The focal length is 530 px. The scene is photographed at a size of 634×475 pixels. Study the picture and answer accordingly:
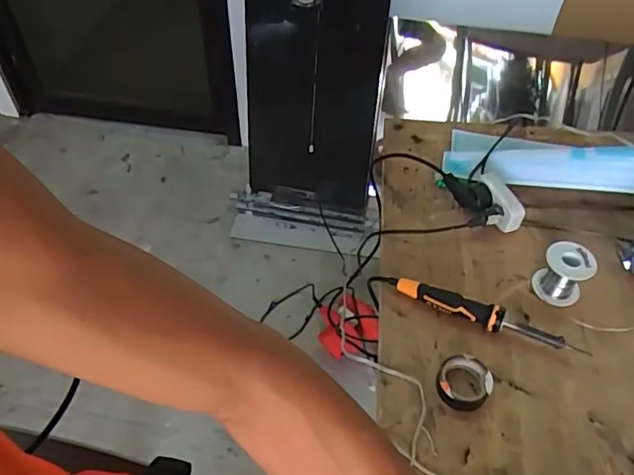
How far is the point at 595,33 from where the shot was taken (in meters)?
1.530

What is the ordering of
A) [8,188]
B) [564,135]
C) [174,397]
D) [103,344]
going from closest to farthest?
[8,188]
[103,344]
[174,397]
[564,135]

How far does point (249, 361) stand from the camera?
0.302 metres

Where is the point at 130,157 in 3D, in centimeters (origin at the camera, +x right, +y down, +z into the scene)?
(-69.7, -30.1, 198.9)

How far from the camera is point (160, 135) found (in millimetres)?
2032

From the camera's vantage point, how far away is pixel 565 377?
559 millimetres

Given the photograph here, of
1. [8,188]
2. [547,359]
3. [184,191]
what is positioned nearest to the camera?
[8,188]

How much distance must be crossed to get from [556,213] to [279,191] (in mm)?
1243

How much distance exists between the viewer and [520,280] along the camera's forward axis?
64.7cm

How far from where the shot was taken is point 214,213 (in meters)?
1.769

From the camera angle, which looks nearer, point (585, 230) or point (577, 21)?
point (585, 230)

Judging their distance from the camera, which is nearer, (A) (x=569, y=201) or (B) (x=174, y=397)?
(B) (x=174, y=397)

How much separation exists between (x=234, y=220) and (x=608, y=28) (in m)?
1.244

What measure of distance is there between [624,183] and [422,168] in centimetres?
26.4

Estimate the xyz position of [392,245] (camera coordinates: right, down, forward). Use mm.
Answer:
(98, 11, 692)

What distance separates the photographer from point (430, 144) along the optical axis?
31.83 inches

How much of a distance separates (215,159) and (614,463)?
5.644ft

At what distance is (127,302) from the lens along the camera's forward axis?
253 mm

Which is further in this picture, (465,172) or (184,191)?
(184,191)

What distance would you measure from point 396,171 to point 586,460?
429 millimetres

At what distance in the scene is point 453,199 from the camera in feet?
2.406

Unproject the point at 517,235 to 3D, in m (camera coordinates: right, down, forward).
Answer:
(0.260, -0.002, 0.690)

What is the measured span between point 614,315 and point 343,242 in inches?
43.80
